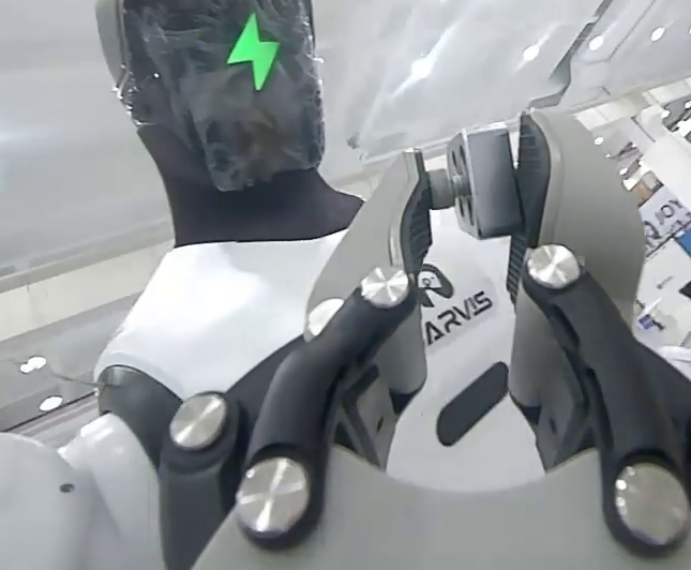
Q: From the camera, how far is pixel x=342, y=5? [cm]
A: 423.6 centimeters.
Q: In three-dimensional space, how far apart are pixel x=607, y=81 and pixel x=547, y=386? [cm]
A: 798.3 centimeters.
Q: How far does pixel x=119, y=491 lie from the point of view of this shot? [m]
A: 0.347 meters.
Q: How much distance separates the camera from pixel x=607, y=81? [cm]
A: 651.9 centimeters.
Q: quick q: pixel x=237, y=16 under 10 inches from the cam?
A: No.
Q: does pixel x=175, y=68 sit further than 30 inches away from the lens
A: No.
